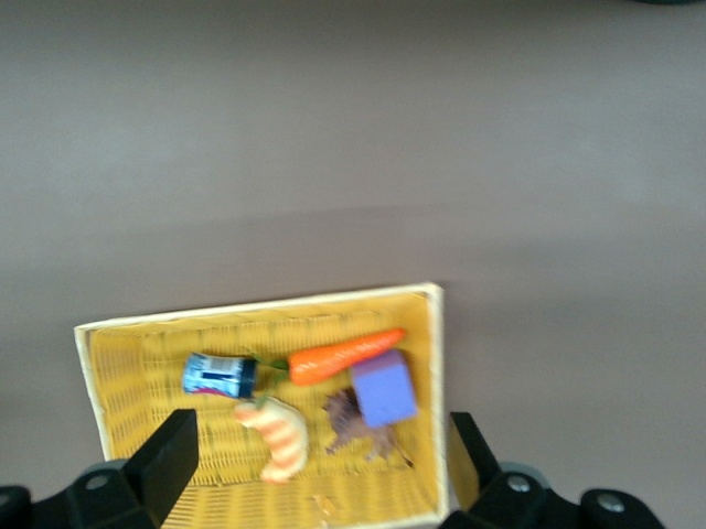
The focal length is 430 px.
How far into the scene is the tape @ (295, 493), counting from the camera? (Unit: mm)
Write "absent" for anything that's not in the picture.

absent

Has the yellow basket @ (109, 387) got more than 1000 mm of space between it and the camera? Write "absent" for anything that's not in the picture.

nope

